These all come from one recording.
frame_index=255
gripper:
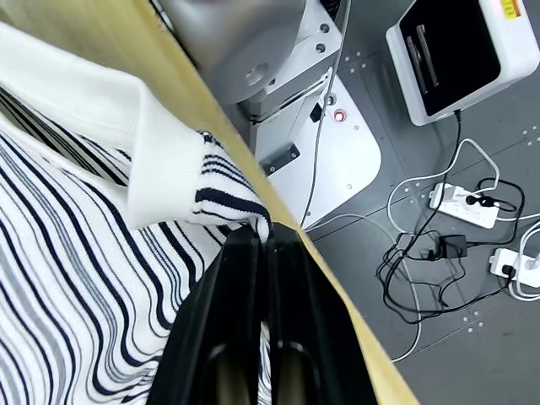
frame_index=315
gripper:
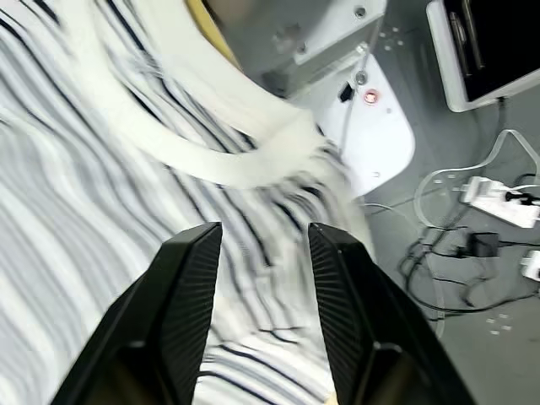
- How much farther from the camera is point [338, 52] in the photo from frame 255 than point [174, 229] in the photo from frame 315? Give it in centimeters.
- 12.0 cm
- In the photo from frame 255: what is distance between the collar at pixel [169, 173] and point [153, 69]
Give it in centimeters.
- around 9.7 cm
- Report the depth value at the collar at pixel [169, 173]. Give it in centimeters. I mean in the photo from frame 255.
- around 8.4 cm
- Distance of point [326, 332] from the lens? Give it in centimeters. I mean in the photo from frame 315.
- around 8.0 cm
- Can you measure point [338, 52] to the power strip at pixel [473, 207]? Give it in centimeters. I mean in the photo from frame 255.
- around 94.0 cm
